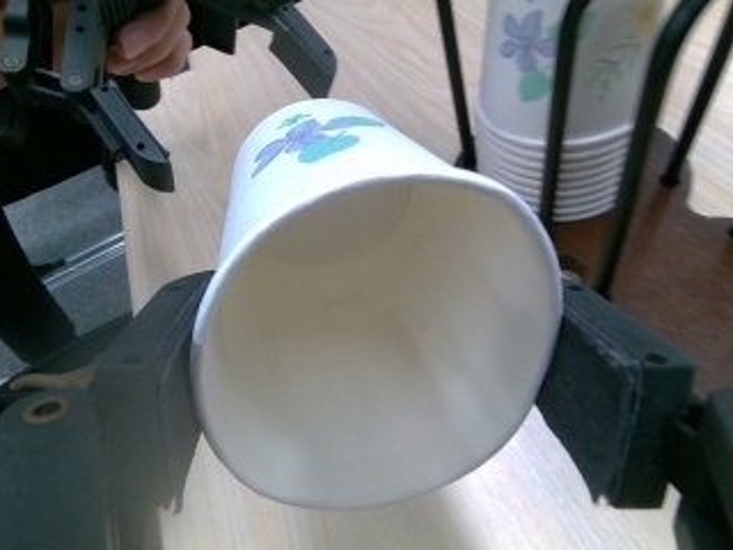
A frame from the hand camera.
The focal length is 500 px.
Tell me how far into the scene point (207, 374) sits, measured from the camera. Roughly is fine. Write numbers in words.
Answer:
Three inches
What distance separates point (429, 83) from point (207, 393)? Roughly is fine. Write numbers in words.
Answer:
Twelve inches
What's the distance from my viewpoint to point (429, 83)? Roughly is fine. Write numbers in words.
Answer:
Thirteen inches
Based on this photo, what's the distance between point (161, 498) and point (101, 266)? Roughly is fine. Write numbers in words.
Answer:
Fifty-five inches
What distance is there between point (580, 143) and point (207, 374)? Roughly is fine. Write numbers in words.
Answer:
Seven inches
Tell me whether point (230, 331) is closer to the camera than point (101, 266). Return a boolean.
Answer:
True
Estimate the distance between the camera and point (580, 143). Roughly is fine. Write numbers in words.
Answer:
Eight inches
